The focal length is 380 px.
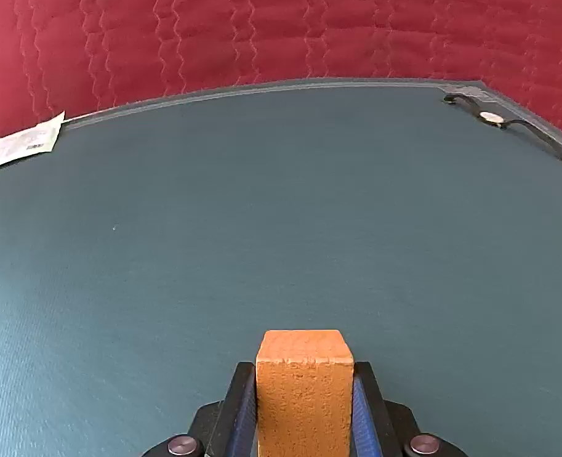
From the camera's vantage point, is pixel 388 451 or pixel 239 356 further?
pixel 239 356

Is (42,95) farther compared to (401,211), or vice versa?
(42,95)

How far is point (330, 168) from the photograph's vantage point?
0.298 meters

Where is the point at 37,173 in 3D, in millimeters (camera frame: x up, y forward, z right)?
(64, 333, -251)

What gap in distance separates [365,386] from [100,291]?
0.530 feet

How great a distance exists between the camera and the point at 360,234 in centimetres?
23.1

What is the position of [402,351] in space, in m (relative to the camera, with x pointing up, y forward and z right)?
(-0.055, 0.160, 0.055)

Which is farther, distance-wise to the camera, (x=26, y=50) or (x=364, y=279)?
(x=26, y=50)

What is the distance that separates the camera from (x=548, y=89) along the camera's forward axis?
1.873ft

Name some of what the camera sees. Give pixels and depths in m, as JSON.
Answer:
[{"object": "orange block", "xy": [303, 405], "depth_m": 0.110}, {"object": "paper label", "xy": [16, 146], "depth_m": 0.387}, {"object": "teal table", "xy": [183, 242], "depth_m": 0.230}]

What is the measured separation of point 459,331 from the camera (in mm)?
167

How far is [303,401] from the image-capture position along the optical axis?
0.110m

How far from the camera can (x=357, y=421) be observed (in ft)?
0.325

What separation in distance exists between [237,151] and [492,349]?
0.252m

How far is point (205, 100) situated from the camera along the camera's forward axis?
449 mm

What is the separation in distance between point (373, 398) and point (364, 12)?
531 millimetres

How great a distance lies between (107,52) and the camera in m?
0.442

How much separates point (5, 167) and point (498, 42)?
740 mm
